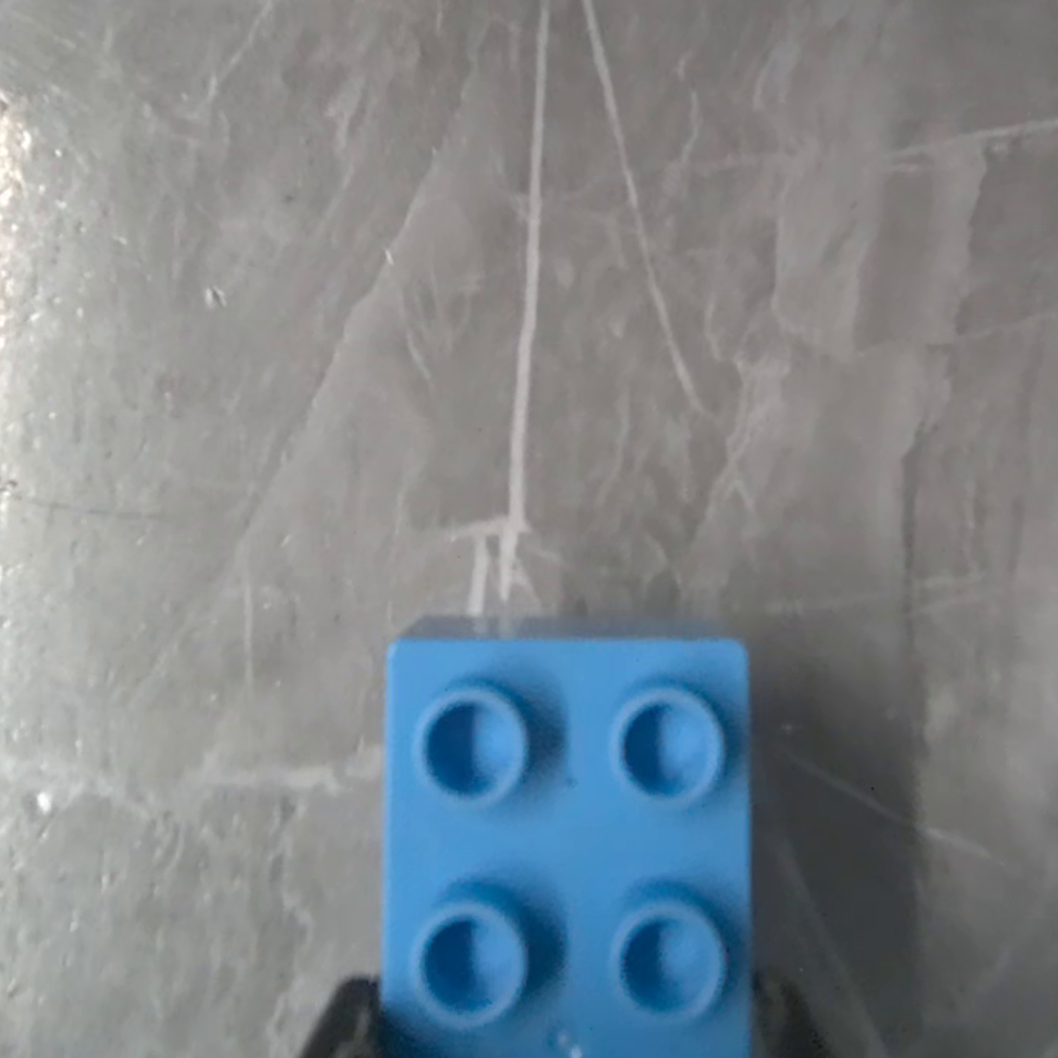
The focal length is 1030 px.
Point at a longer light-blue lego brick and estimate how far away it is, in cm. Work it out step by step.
Position in the image: (561, 749)
Edge pixels: (384, 1006), (749, 1006)
Apparent size = 749 − 384 = 365 px
Physical size ≈ 3.0 cm
Distance = focal length × physical size ÷ apparent size = 1030 × 3.0 ÷ 365 = 8.5 cm
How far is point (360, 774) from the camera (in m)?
0.129
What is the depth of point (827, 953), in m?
0.129
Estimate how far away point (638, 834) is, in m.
0.084
